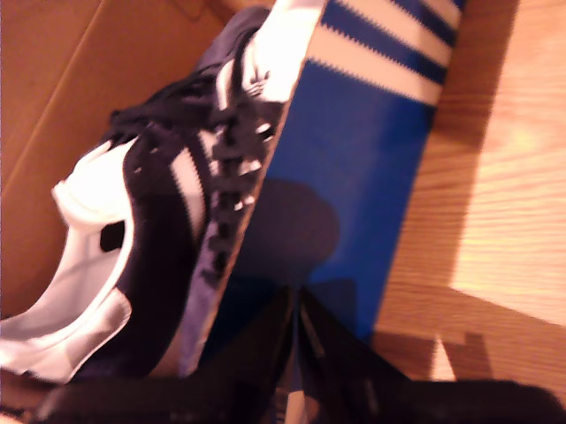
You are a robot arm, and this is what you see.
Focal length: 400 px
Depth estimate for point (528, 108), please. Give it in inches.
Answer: ~7.9 in
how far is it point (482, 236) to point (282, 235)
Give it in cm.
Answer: ~11.0 cm
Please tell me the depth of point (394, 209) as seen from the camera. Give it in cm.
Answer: ~19.9 cm
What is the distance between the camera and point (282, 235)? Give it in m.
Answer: ~0.132 m
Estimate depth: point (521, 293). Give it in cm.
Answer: ~17.3 cm
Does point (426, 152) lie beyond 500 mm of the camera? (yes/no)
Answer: no
